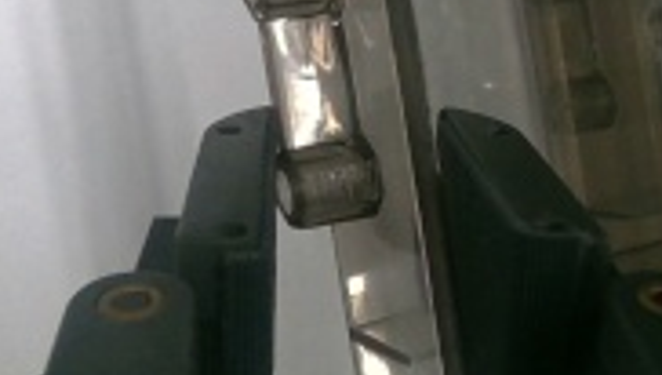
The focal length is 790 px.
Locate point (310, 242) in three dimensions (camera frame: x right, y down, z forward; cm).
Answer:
(-0.4, 1.0, 15.4)

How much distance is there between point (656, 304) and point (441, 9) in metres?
0.102

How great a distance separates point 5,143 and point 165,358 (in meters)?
0.087

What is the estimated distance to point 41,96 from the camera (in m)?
0.136

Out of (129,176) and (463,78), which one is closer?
(129,176)

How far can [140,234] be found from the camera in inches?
5.65

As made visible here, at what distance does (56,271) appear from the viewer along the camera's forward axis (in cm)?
13.8

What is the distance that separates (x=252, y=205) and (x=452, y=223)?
0.024 meters

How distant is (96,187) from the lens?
0.460 feet

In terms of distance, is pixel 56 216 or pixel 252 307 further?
pixel 56 216

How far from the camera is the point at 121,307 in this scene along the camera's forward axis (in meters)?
0.068

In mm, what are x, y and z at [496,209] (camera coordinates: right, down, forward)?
(16, 2, 79)

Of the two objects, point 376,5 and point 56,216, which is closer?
point 376,5

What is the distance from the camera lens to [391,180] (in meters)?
0.093

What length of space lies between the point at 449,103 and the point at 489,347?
90mm

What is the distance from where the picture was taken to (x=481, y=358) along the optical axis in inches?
3.33

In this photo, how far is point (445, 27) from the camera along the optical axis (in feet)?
0.539
